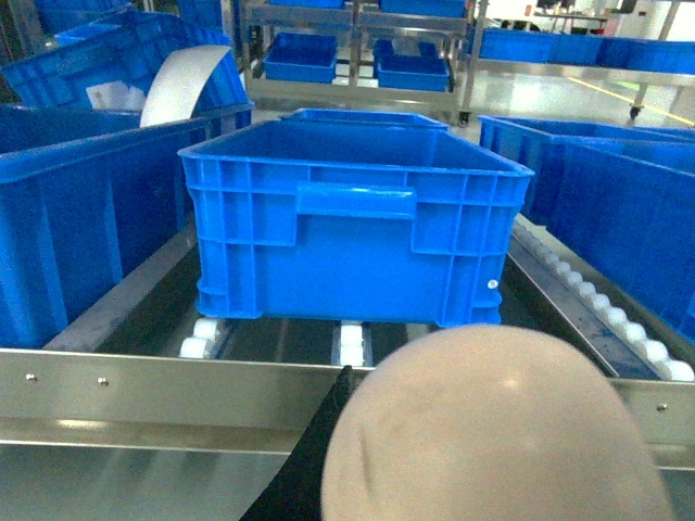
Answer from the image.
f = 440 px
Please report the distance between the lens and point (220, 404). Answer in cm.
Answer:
The camera is 35.4 centimetres from point (220, 404).
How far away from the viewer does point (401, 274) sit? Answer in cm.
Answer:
About 41.7 centimetres.
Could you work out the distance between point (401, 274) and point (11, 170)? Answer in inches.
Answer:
approx 12.4 inches
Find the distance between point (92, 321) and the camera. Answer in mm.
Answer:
Looks like 387 millimetres.
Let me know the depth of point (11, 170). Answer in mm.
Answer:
Depth: 307 millimetres.
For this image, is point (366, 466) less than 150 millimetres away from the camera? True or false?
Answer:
true
